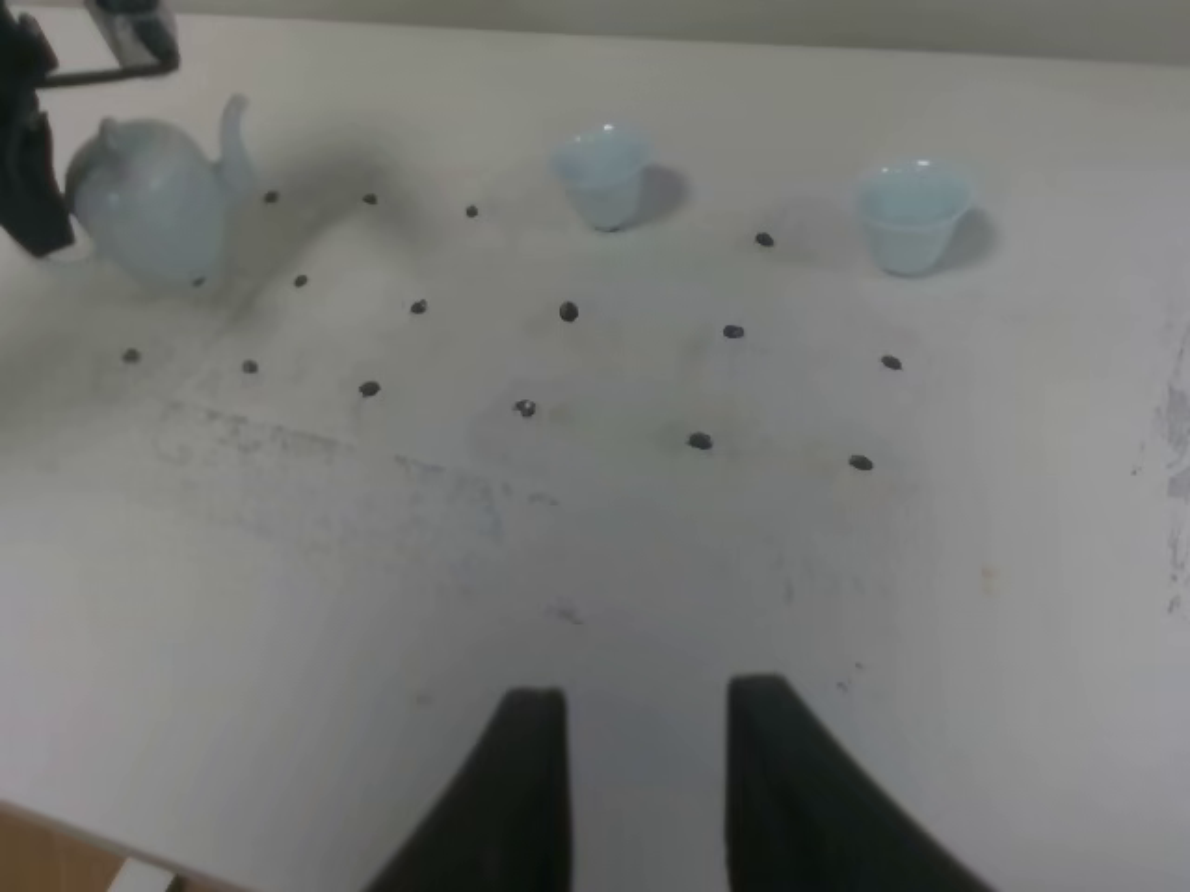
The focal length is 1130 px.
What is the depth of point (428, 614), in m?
0.47
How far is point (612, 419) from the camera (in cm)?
53.8
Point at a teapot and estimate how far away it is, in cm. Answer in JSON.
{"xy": [158, 201], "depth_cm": 58.9}
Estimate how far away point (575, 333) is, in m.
0.58
